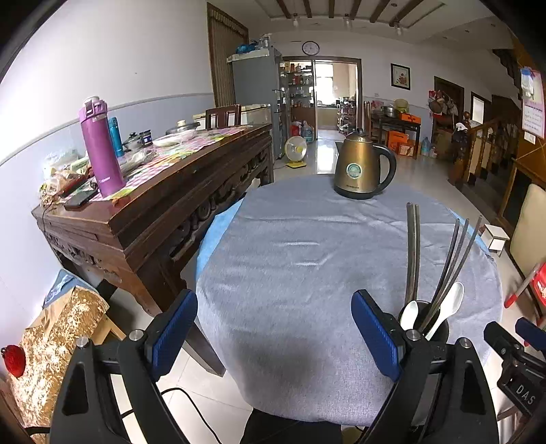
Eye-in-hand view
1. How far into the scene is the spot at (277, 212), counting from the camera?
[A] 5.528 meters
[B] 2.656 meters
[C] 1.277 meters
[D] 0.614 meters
D
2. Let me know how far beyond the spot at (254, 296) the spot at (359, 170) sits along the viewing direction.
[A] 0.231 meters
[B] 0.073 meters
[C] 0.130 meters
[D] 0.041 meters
A
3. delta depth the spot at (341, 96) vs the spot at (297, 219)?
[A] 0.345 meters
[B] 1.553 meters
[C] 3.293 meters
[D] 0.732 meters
C
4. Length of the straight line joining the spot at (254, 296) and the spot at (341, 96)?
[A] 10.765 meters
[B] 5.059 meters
B
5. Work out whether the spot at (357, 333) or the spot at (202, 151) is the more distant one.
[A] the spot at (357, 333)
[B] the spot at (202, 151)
B
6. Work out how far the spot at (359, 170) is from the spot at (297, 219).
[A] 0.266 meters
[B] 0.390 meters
A
